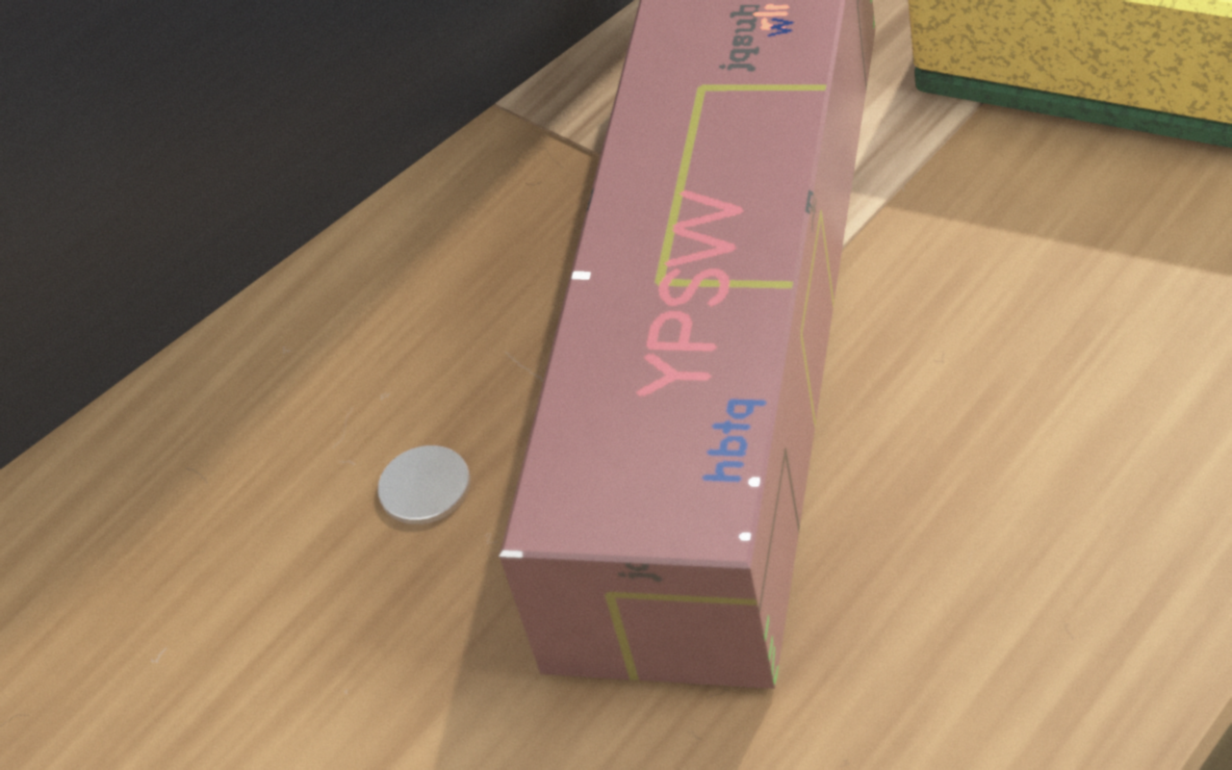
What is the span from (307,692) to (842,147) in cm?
15.6

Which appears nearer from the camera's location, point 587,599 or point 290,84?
point 587,599

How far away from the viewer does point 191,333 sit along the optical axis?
488 millimetres

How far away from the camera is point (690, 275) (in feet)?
1.375

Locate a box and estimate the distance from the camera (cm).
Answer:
[693,347], 40.7 cm

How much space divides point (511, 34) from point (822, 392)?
12.1 cm

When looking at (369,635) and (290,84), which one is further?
(290,84)

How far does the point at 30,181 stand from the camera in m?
0.437

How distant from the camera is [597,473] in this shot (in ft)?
1.287

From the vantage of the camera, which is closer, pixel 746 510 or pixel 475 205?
pixel 746 510

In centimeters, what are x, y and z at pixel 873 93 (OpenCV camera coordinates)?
(5.7, -6.5, 49.9)

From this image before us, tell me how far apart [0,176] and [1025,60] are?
8.34 inches

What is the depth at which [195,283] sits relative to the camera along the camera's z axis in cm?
48.2

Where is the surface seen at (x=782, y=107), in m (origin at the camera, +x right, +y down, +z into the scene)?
(0.033, -0.055, 0.445)

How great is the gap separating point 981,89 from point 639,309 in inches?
4.54

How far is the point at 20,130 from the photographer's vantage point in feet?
1.410

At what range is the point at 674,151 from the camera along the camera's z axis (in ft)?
1.448

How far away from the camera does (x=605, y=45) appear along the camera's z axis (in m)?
0.525
